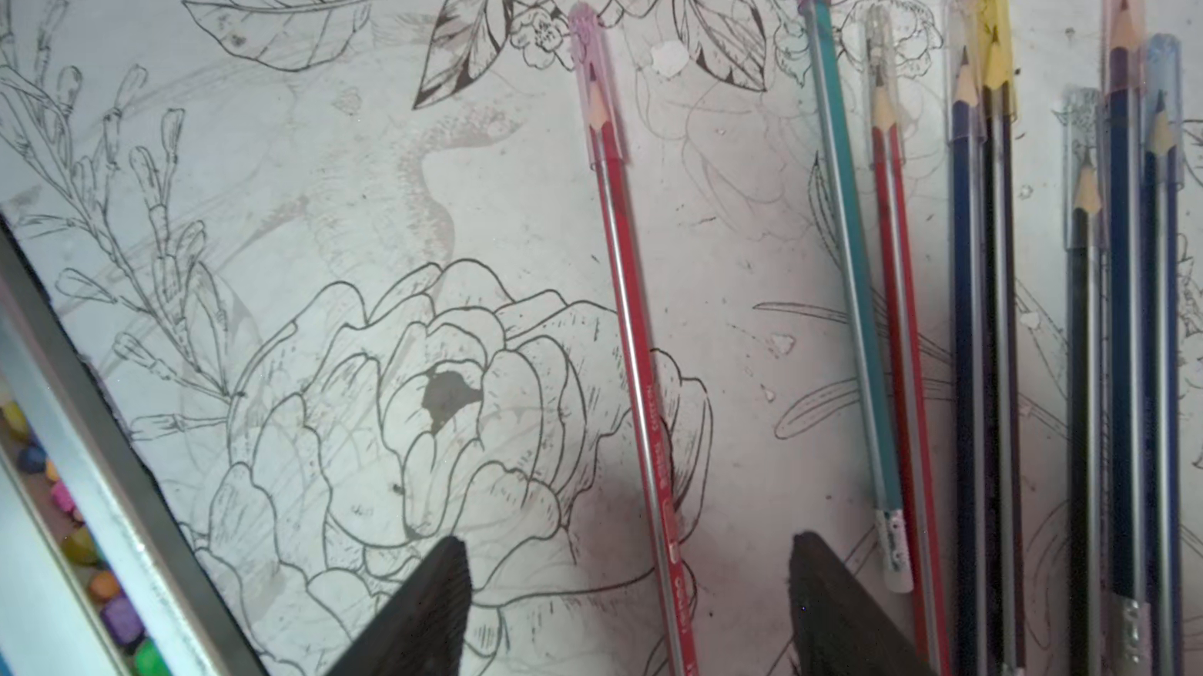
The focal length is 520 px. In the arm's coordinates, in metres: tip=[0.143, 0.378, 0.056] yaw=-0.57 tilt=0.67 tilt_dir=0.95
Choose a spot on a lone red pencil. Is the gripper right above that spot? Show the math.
Lone red pencil: at (642, 378)
Spot straight below the gripper: (624, 511)
Offset right in the image ≈ 0.005 m
Offset up in the image ≈ 0.033 m
Image right, in the arm's axes = (cos(yaw), sin(yaw)) = (cos(-0.57), sin(-0.57)) = (0.842, -0.540)
Image up, in the arm's axes = (-sin(yaw), cos(yaw)) = (0.540, 0.842)
Move = offset right * image right + offset up * image up = 0.005 * (0.842, -0.540) + 0.033 * (0.540, 0.842) = (0.022, 0.025) m
New position = tip + move = (0.143, 0.378) + (0.022, 0.025) = (0.165, 0.403) m
Length of the move = sqrt(0.022^2 + 0.025^2) = 0.033 m
Lined up (within 0.02 m)? 0.033 >= 0.02, so no
